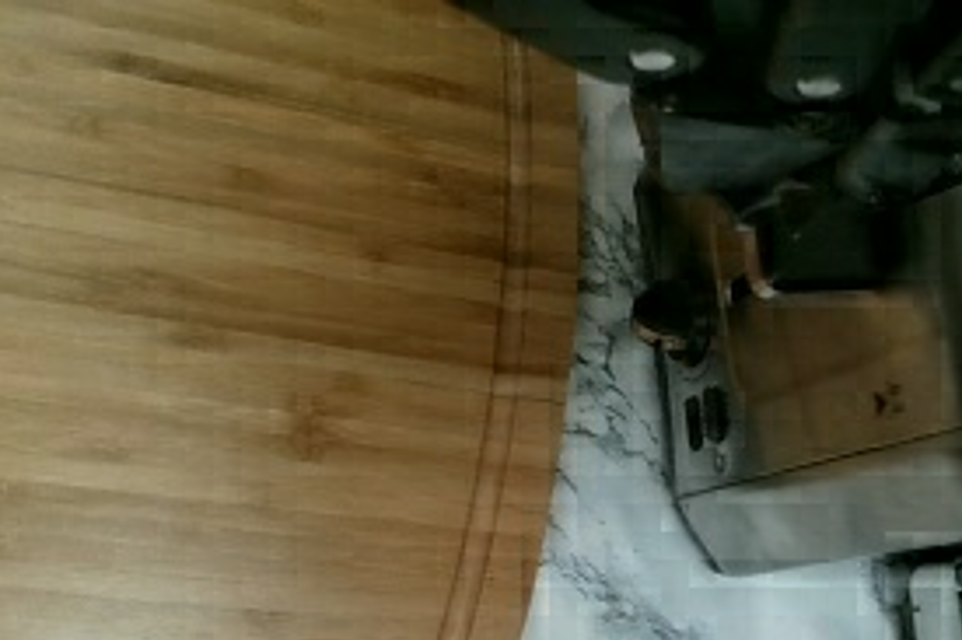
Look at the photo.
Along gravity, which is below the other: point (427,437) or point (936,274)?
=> point (427,437)
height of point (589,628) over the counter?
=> about 0 cm
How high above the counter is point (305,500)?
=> about 2 cm
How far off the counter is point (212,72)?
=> about 2 cm
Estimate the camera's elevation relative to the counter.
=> about 35 cm
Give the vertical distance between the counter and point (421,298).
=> about 2 cm
